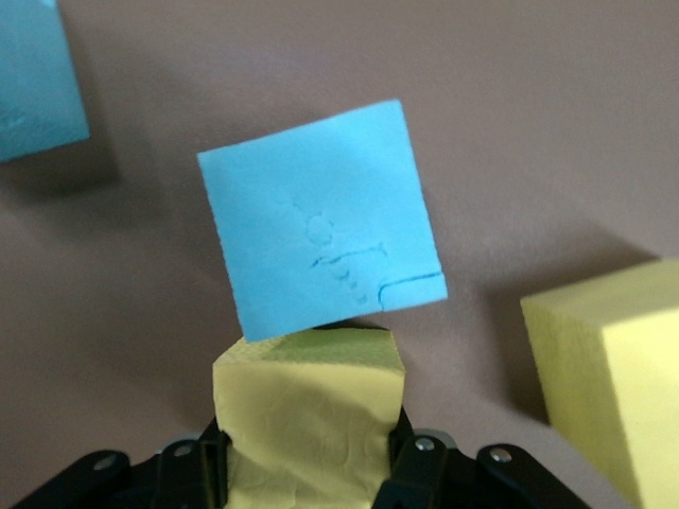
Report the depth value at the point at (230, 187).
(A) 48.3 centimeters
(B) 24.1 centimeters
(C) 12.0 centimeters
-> C
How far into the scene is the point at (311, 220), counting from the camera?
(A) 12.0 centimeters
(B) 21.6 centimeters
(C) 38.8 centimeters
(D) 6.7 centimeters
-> A
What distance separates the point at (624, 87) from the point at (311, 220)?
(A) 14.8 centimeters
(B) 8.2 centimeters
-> A
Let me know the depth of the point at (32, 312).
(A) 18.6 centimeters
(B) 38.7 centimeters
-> A
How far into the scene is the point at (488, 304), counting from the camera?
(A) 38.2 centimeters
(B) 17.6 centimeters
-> B
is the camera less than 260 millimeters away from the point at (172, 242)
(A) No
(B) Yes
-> B
